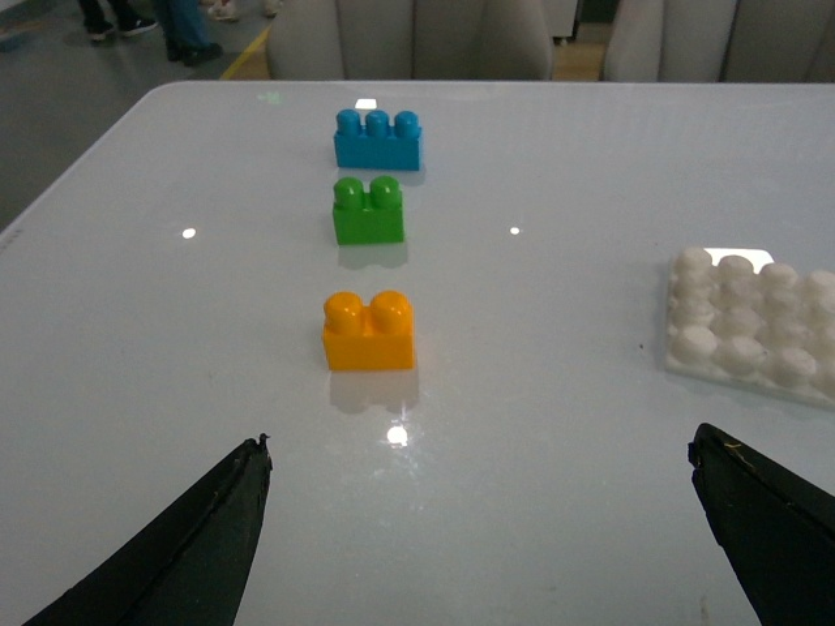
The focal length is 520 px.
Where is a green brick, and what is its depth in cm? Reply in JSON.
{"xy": [367, 215], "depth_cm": 47.0}
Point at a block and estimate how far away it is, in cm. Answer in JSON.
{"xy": [369, 338], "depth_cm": 36.0}
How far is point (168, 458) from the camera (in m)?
0.345
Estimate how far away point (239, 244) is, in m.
0.506
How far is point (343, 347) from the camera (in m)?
0.367
